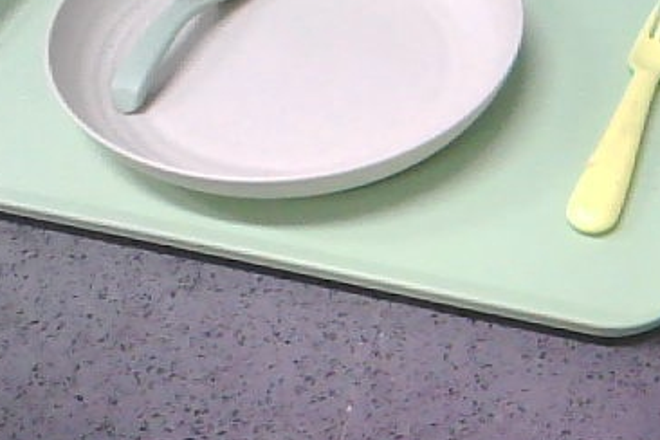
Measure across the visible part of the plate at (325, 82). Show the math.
True size ~ 20.9 cm
Edge pixels: (47, 70), (509, 70)
Size in pixels = 509 - 47 = 462 px
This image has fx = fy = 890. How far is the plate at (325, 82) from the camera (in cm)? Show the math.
Distance = focal length * true size / size in pixels = 890 * 20.9 / 462 = 40.3 cm
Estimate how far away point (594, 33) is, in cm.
45.5
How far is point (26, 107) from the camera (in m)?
0.432
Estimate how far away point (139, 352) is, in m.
0.351
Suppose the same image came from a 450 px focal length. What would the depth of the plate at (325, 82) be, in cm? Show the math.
Distance = focal length * true size / size in pixels = 450 * 20.9 / 462 = 20.4 cm
